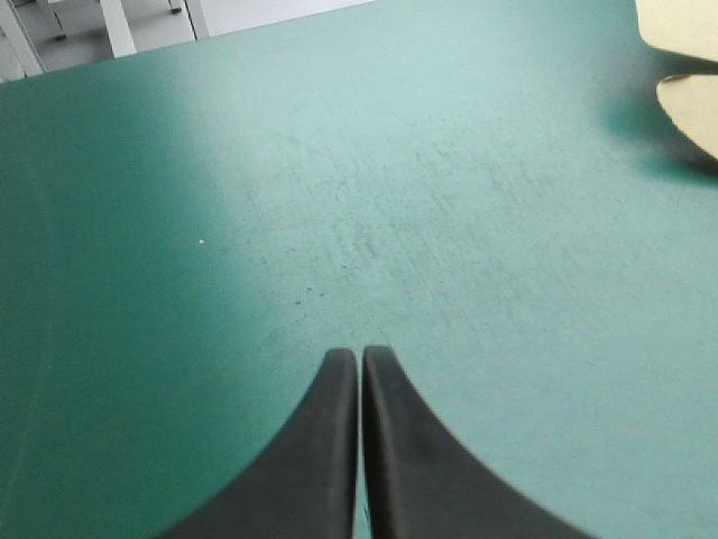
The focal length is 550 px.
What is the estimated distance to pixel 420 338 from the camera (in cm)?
34.5

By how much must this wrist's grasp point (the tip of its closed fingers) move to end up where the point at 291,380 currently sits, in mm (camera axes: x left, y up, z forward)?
(39, -51, 212)

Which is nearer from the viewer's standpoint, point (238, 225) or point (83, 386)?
point (83, 386)

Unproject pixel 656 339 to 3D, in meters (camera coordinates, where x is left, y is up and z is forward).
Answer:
(-0.178, -0.058, 0.331)

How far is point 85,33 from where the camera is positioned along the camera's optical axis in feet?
9.464

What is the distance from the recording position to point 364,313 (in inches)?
14.25

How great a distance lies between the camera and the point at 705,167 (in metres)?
0.438

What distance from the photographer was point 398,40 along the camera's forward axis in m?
0.639

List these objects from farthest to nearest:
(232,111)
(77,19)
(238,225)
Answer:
(77,19), (232,111), (238,225)

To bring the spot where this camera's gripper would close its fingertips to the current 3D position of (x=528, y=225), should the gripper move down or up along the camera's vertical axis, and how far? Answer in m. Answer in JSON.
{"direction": "up", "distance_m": 0.044}

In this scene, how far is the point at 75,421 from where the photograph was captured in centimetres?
32.5

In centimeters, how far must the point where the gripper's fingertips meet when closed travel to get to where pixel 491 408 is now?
21.1

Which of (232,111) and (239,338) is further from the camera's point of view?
(232,111)

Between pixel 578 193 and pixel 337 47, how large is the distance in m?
0.341

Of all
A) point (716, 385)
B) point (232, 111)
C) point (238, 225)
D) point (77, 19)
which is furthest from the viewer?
point (77, 19)

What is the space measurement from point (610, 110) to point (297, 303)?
0.339m

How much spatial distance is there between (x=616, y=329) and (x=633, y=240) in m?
0.082

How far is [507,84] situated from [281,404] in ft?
1.284

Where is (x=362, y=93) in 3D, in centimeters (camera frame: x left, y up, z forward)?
(-0.8, 15.0, 56.2)

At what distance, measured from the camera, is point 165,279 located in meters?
0.400

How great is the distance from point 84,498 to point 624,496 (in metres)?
0.272

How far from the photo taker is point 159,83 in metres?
0.612

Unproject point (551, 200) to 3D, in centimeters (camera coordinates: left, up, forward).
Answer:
(-15.0, 3.2, 42.6)

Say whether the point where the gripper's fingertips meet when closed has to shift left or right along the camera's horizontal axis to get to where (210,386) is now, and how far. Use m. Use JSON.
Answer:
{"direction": "left", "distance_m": 0.088}

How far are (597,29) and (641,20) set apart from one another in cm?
13.9

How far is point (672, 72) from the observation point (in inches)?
21.29

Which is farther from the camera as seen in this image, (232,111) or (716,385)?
(232,111)
